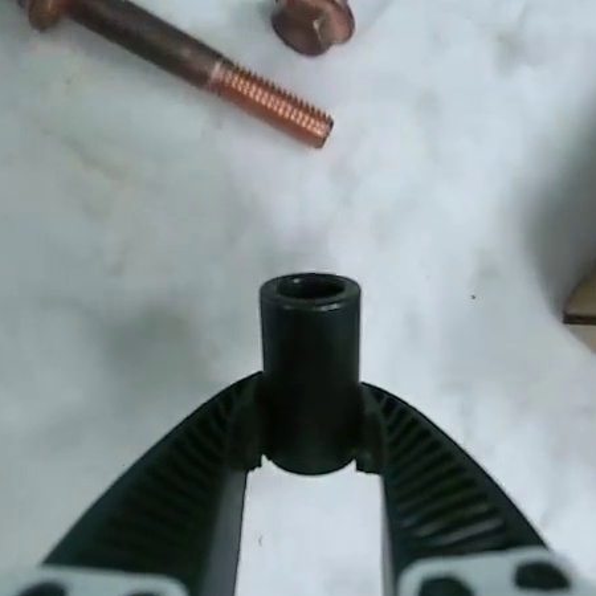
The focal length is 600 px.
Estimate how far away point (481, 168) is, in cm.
15.2
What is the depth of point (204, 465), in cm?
10.3
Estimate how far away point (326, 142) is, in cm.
14.6
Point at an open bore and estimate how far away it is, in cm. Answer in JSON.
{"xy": [311, 290], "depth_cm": 12.5}
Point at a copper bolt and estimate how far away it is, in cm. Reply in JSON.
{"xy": [179, 68], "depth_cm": 13.1}
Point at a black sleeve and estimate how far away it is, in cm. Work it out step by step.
Location: (311, 345)
Edges: (310, 273), (312, 474)
Apparent span = sqrt((312 - 310)**2 + (474 - 273)**2) = 201 px
Physical span ~ 4.1 cm
Distance = focal length * physical span / apparent span = 600 * 4.1 / 201 = 12.2 cm
